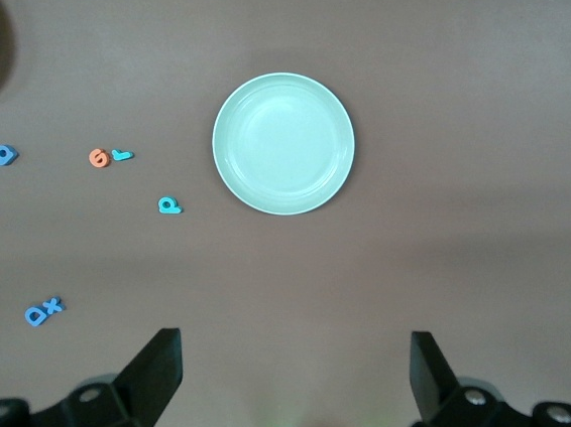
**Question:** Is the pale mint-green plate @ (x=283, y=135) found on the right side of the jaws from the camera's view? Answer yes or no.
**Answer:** No.

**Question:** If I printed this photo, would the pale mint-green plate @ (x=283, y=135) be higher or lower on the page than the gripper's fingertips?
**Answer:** Higher.

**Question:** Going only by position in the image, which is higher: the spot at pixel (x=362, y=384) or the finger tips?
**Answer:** The finger tips.

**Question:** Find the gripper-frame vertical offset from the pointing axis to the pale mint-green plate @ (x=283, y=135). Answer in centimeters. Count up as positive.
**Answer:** 10.3

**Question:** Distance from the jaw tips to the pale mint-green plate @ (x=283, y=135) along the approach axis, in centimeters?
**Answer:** 41.4

